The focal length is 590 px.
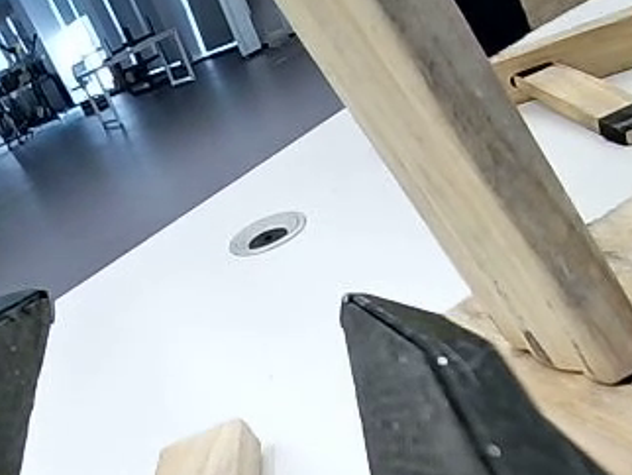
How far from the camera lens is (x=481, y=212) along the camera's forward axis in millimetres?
157

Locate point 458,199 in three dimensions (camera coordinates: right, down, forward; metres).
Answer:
(0.035, -0.009, 0.159)

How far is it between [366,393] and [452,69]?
83 mm

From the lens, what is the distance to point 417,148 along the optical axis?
0.15m

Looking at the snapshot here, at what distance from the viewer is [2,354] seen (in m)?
0.07

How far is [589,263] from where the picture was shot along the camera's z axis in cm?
16.1

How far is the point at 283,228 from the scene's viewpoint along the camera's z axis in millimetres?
454

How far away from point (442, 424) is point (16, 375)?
0.06 meters

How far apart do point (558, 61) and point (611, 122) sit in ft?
0.43

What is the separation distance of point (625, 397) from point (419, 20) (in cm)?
10.6

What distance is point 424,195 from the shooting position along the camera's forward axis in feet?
0.55

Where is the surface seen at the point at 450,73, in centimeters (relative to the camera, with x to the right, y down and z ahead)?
(2.9, -3.6, 14.3)

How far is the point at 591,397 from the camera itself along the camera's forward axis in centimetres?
16.7

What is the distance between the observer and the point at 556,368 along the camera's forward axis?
0.18m

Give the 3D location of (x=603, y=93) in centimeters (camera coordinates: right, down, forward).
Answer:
(17.4, -8.8, 41.6)

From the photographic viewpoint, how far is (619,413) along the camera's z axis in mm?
160
